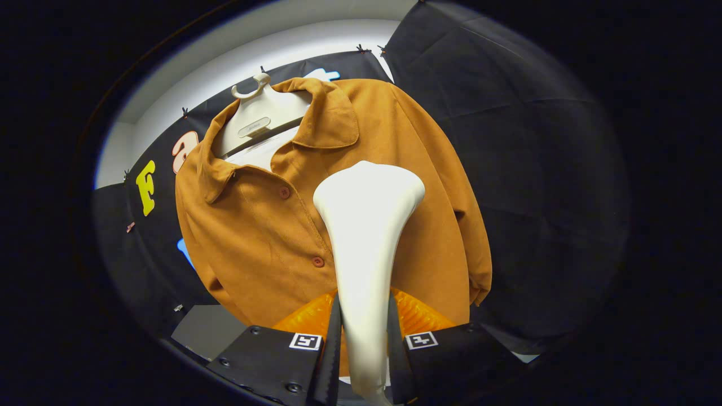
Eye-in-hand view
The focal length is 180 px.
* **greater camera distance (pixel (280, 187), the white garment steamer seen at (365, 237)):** pixel (280, 187)
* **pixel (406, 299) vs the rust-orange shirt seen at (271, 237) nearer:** pixel (406, 299)
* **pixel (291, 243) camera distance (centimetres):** 20.7
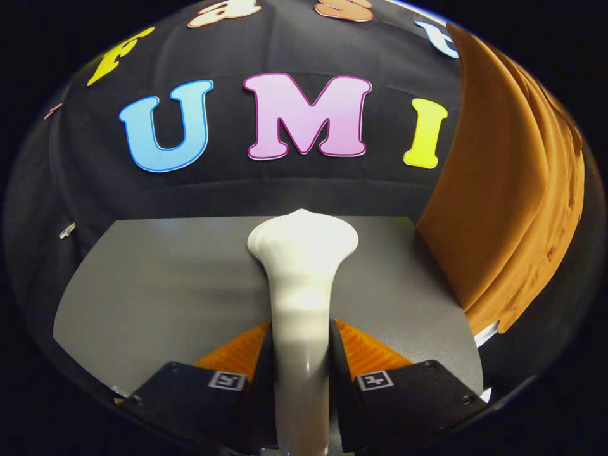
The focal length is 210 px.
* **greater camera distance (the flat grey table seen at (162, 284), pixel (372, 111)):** pixel (372, 111)
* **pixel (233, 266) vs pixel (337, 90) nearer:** pixel (233, 266)
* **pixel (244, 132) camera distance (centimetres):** 52.0
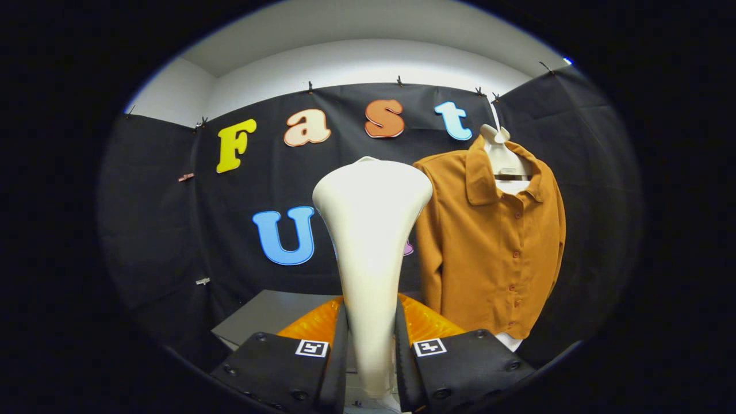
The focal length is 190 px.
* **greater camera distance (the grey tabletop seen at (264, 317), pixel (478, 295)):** grey tabletop seen at (264, 317)
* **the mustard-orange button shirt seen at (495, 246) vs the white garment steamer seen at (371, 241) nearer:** white garment steamer
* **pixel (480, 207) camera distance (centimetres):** 32.7
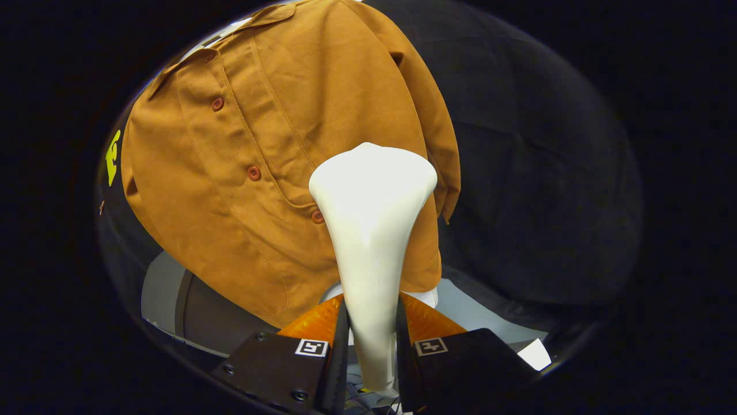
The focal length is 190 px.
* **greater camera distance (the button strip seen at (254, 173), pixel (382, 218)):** button strip seen at (254, 173)
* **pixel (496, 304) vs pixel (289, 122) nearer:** pixel (289, 122)
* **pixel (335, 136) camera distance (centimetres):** 16.3
